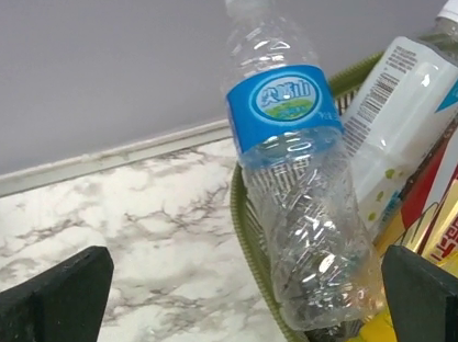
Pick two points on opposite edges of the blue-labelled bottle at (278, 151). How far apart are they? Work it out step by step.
Physical size ≈ 6.1 cm
Opposite edges: (239, 162), (342, 134)
Size in the image = √((342 − 239)² + (162 − 134)²) = 107 px
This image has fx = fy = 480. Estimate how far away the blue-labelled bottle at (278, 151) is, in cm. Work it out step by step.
Depth = focal length × physical size / size in the image = 480 × 6.1 / 107 = 27.4 cm
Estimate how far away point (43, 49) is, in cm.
53.4
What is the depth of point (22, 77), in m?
0.562
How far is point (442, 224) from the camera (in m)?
0.277
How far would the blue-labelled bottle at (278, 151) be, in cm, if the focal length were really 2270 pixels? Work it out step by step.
Depth = focal length × physical size / size in the image = 2270 × 6.1 / 107 = 129.4 cm
